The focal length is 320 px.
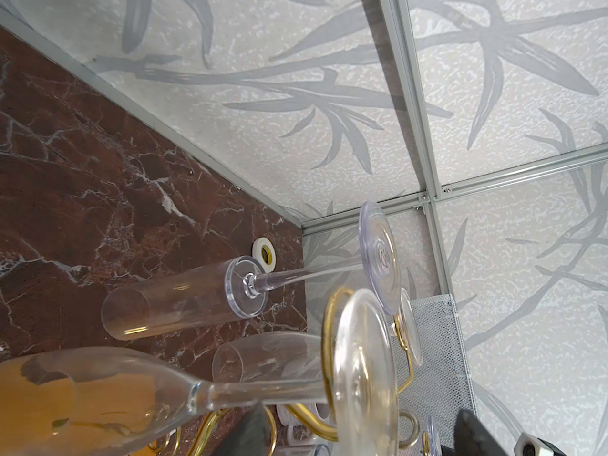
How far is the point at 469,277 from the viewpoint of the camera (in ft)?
2.454

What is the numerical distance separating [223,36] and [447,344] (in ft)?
2.300

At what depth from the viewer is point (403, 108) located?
56.7cm

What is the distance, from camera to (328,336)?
113 millimetres

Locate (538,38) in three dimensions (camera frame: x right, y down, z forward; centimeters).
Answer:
(35.0, -26.4, 43.6)

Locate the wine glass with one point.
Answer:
[179,398]

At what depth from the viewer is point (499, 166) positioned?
741mm

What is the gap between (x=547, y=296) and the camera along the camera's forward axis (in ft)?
2.144

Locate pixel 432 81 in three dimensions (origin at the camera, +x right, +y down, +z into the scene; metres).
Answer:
(0.216, -0.227, 0.514)

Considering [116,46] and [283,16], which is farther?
[116,46]

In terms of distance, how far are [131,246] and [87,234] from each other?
5.2 cm

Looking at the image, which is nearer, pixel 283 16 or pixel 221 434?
pixel 283 16

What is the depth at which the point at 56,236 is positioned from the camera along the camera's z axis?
1.270ft

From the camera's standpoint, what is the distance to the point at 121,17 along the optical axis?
430 mm

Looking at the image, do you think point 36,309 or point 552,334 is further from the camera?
point 552,334

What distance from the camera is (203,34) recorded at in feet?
1.472

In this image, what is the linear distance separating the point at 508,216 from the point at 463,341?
0.316 metres

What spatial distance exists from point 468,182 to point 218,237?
0.624 metres
